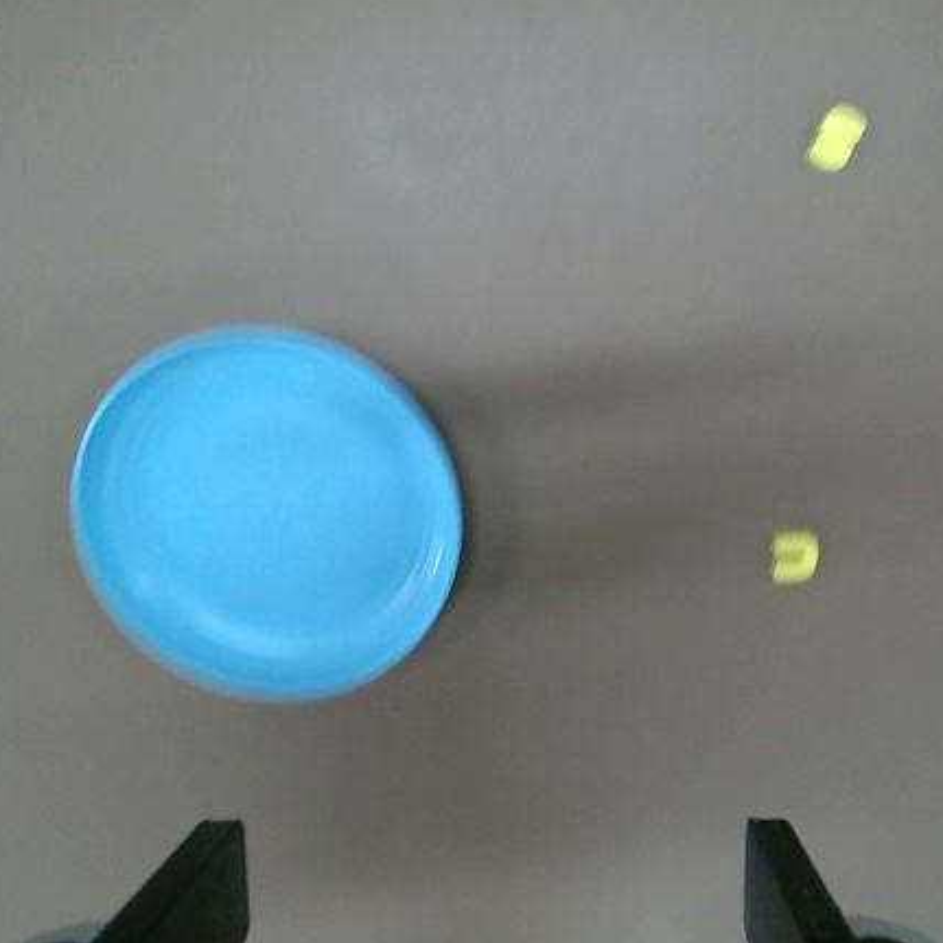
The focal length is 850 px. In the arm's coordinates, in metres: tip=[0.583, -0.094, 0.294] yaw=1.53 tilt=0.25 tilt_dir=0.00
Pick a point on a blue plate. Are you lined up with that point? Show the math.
Blue plate: pixel (265, 506)
Going straight down, the gripper lands at: (523, 444)
Gap right in the image ≈ -0.139 m
Gap up in the image ≈ -0.029 m
Image right, in the arm's axes = (cos(yaw), sin(yaw)) = (cos(1.53), sin(1.53)) = (0.041, 0.999)
Image up, in the arm's axes = (-sin(yaw), cos(yaw)) = (-0.999, 0.041)
Move = gap right × image right + gap up × image up = -0.139 × (0.041, 0.999) + (-0.029) × (-0.999, 0.041) = (0.023, -0.140) m
Goal = tip + move = (0.583, -0.094) + (0.023, -0.140) = (0.606, -0.234) m
Distance to move = √(0.023² + (-0.140)²) = 0.142 m
Lined up (within 0.02 m)? 0.142 ≥ 0.02, so no
